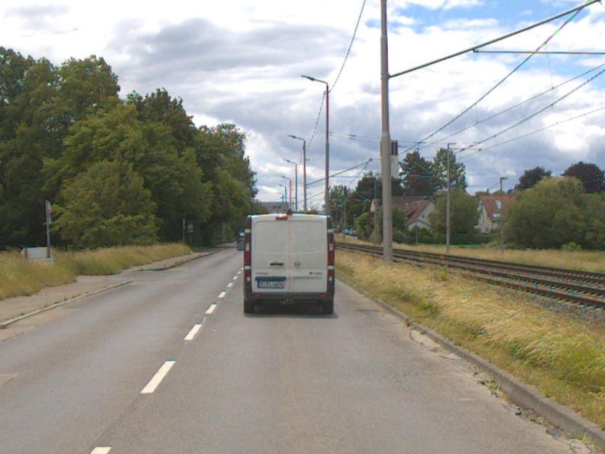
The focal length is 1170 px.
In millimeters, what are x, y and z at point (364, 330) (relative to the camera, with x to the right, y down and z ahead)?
(1080, 1696, 20238)

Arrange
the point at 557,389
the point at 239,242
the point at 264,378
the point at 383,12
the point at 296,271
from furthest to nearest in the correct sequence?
1. the point at 383,12
2. the point at 239,242
3. the point at 296,271
4. the point at 264,378
5. the point at 557,389

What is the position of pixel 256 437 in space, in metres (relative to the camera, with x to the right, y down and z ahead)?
(-0.36, 1.56, 9.13)

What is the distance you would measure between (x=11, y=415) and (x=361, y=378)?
4208 millimetres

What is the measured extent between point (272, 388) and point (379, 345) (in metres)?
5.43

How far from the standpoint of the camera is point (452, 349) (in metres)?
16.4

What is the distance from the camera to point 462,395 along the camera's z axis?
38.4 feet

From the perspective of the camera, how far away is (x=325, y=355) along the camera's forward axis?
50.6 feet

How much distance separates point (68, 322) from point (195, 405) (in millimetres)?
11949

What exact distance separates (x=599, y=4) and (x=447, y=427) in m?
22.0

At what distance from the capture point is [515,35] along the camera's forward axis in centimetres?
2954

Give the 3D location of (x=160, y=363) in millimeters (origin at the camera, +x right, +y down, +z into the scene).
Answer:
(-1768, 1618, 14595)

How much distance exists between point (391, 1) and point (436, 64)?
1910 mm

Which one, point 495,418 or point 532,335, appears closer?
point 495,418

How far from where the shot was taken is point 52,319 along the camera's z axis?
2330cm

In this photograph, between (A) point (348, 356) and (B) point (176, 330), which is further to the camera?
(B) point (176, 330)

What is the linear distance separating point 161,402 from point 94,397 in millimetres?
1105

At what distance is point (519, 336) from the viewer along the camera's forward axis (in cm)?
1251

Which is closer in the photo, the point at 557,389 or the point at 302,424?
the point at 302,424

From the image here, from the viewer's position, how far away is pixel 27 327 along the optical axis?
2148 cm

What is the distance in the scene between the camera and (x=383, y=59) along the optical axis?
29633mm

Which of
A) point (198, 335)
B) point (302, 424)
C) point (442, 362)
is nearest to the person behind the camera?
point (302, 424)

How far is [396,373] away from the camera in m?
13.9
